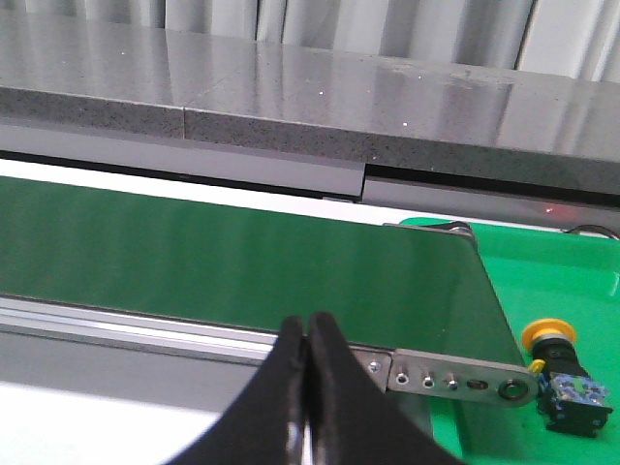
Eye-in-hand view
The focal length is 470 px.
So if I just push forward from here, do I pass within 37 mm of the conveyor belt located at (242, 266)?
no
Q: in the tool frame, how should the end effector translate to align with the button located at (565, 373) in millimetres?
right by 164 mm, then down by 129 mm
Measure the sideways offset of the bright green tray located at (573, 281) from the jaws. Report lengths in millimetres.
right by 249 mm
